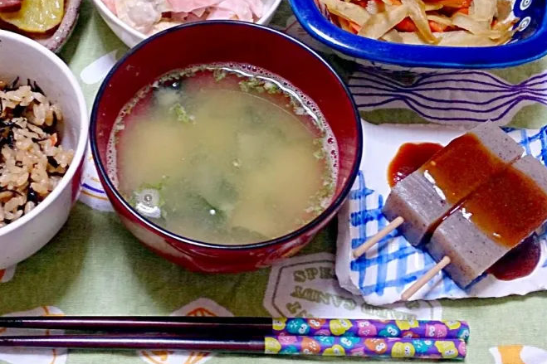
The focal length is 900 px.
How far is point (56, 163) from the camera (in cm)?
38.8
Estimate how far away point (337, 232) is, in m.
0.406
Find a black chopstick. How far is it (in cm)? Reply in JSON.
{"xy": [207, 342], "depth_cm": 37.8}
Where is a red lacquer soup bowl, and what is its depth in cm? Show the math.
Position in the image: (225, 51)
Edge pixels: (222, 21), (230, 270)
Apparent size = √((230 − 222)² + (270 − 21)²) = 249 px
Real size ≈ 11.0 cm
Distance from the camera = focal length × real size ÷ apparent size = 900 × 11.0 ÷ 249 = 39.8 cm
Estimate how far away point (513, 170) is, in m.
0.395
